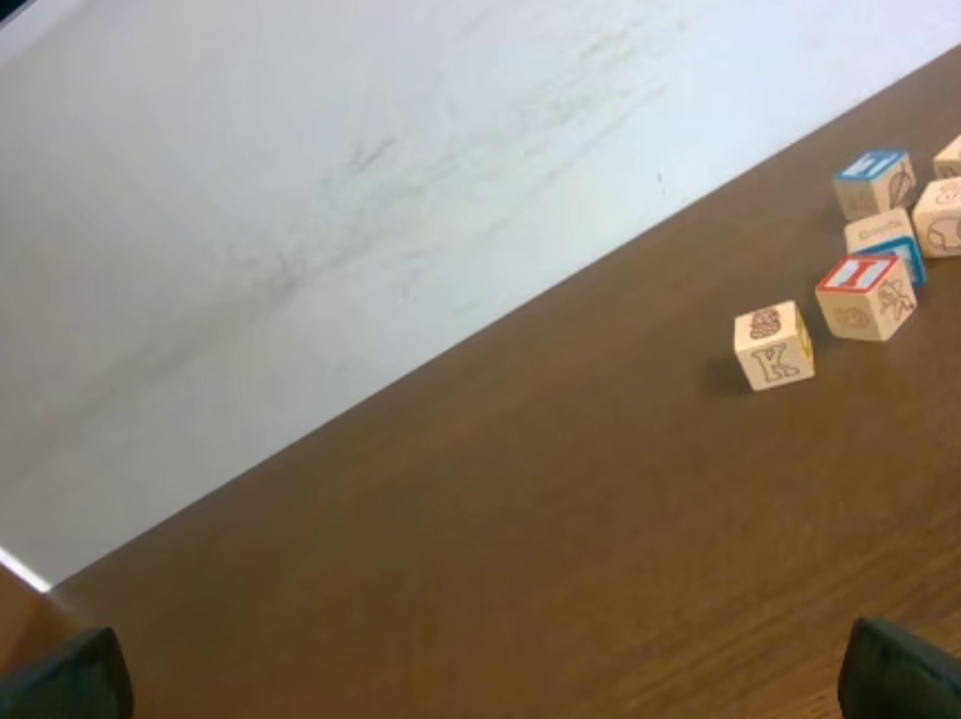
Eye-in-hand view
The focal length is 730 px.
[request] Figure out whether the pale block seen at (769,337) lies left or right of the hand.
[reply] right
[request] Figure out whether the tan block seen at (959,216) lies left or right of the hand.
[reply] right
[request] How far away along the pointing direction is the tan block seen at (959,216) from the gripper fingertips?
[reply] 0.289 metres
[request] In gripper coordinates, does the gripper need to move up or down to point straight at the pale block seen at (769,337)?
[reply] down
